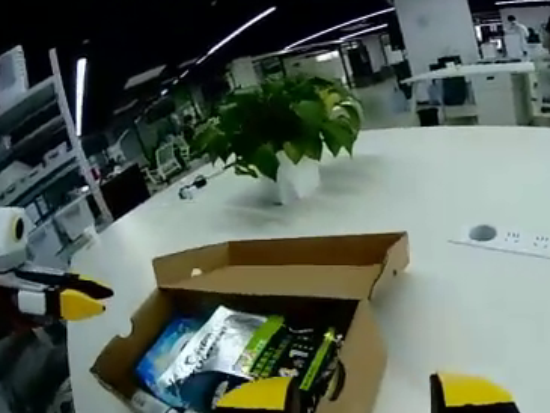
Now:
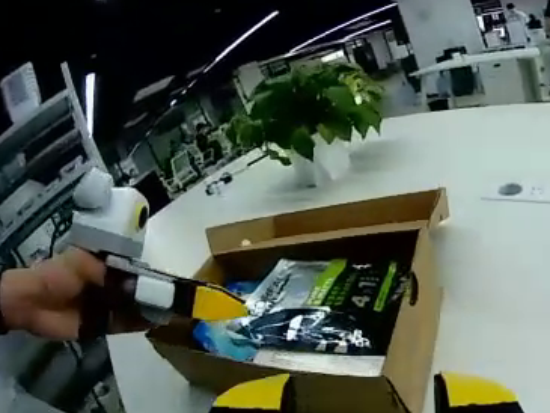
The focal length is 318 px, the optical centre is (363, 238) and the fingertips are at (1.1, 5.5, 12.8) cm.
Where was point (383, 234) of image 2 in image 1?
[320, 299]
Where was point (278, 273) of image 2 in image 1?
[214, 324]
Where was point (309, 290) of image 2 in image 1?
[240, 351]
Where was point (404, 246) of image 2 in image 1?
[342, 314]
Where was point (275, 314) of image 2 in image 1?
[203, 374]
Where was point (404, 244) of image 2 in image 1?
[342, 313]
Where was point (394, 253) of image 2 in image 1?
[331, 320]
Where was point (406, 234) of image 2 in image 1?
[344, 302]
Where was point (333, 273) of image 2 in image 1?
[267, 334]
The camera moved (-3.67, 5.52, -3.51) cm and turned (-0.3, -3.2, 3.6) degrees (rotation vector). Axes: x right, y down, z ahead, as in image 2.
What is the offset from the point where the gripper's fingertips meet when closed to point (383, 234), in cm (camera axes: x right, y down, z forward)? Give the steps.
In image 1: (320, 299)
Lens distortion: small
Without the rotation = (320, 299) rotated by (0.3, 3.2, -3.6) degrees = (342, 299)
Parallax in y = 299 - 234 = 65 px
Pixels from centre = 299 - 238 = 61 px
Depth = (focal length * move down - pixels from centre * move ahead) / parallax = (318 * 5.52 - 61 * (-3.51)) / 65 = (1755.36 - (-214.11)) / 65 = 1969.47 / 65 = 30.3 cm
Right of the camera = (x - centre x) * depth / focal length = (383 - 363) * 30.3 / 318 = 1.9 cm
Down from the camera = (y - centre y) * depth / focal length = (234 - 238) * 30.3 / 318 = -0.4 cm
From the fingertips = (right, down, depth) - fingertips = (1.9, -0.4, 30.3) - (1.1, 5.5, 12.8) = (0.8, -5.9, 17.5) cm
Between the fingers? no
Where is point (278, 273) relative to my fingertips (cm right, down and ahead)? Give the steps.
In image 1: (214, 324)
Lens distortion: too large to triangulate
Estimated depth ~ 33.1 cm
Right of the camera ~ -9.1 cm
Down from the camera ~ 3.8 cm
From the fingertips = (right, down, depth) - fingertips = (-9.1, 3.8, 33.1) - (1.1, 5.5, 12.8) = (-10.2, -1.7, 20.3) cm
Between the fingers? no
